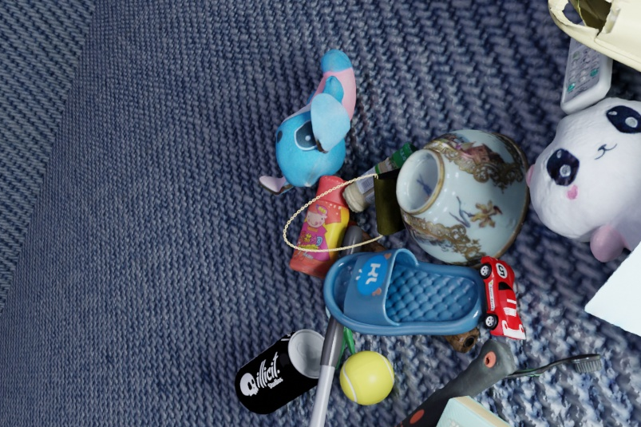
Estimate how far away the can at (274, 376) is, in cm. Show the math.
Edge pixels: (236, 395), (323, 341)
True span ~ 14.3 cm
Apparent span = sqrt((323 - 236)**2 + (395 - 341)**2) = 102 px
Focal length ~ 730 px
Distance from the camera = focal length * true span / apparent span = 730 * 14.3 / 102 = 102.3 cm
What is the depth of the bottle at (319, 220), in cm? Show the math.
Edge pixels: (340, 177), (309, 275)
True span ~ 13.6 cm
Apparent span = sqrt((340 - 309)**2 + (275 - 177)**2) = 103 px
Distance from the camera = focal length * true span / apparent span = 730 * 13.6 / 103 = 96.4 cm
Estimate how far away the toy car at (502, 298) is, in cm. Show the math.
Edge pixels: (491, 256), (506, 337)
True span ~ 8.5 cm
Apparent span = sqrt((506 - 491)**2 + (337 - 256)**2) = 82 px
Distance from the camera = focal length * true span / apparent span = 730 * 8.5 / 82 = 75.7 cm
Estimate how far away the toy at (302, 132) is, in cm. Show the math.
Edge pixels: (334, 49), (282, 192)
True span ~ 21.4 cm
Apparent span = sqrt((334 - 282)**2 + (192 - 49)**2) = 152 px
Distance from the camera = focal length * true span / apparent span = 730 * 21.4 / 152 = 102.8 cm
